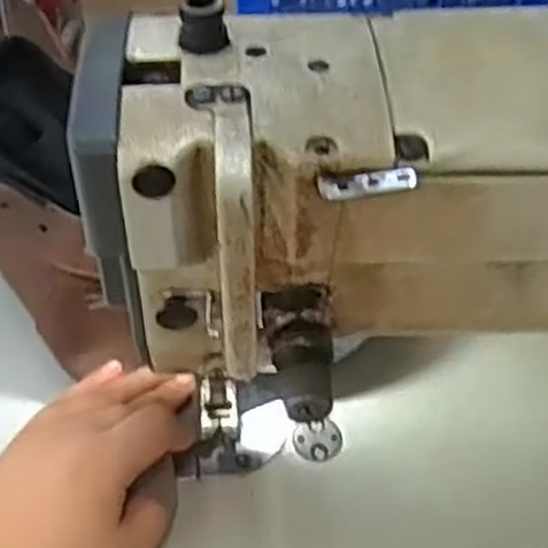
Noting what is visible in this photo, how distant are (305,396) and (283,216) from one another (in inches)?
2.94

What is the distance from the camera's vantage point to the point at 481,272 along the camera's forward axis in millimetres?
328

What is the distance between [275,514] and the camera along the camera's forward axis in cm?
44.2

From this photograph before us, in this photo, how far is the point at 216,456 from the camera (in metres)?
0.456

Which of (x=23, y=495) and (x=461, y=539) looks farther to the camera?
(x=461, y=539)

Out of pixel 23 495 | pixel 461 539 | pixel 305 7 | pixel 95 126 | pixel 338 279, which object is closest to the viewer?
pixel 95 126

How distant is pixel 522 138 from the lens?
0.277 metres

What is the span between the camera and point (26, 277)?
0.454m

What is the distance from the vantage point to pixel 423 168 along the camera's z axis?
0.912 feet

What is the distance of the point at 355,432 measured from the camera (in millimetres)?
467

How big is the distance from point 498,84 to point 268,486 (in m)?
0.247

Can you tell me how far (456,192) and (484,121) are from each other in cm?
2.5

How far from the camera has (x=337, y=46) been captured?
304mm

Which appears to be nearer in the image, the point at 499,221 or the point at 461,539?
the point at 499,221

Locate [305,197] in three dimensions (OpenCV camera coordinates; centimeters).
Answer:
(1.0, -2.5, 28.2)

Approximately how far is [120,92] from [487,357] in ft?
0.956

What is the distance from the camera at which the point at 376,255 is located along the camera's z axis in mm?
306

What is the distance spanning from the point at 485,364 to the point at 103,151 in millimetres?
291

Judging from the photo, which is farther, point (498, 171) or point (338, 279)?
point (338, 279)

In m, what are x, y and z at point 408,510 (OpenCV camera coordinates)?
(0.066, 0.115, 0.439)

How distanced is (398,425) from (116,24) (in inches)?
10.32

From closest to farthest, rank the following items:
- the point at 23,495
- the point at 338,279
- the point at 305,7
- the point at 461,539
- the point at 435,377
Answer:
the point at 338,279 → the point at 23,495 → the point at 461,539 → the point at 435,377 → the point at 305,7

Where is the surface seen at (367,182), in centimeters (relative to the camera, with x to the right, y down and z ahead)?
(2.9, -2.9, 27.1)
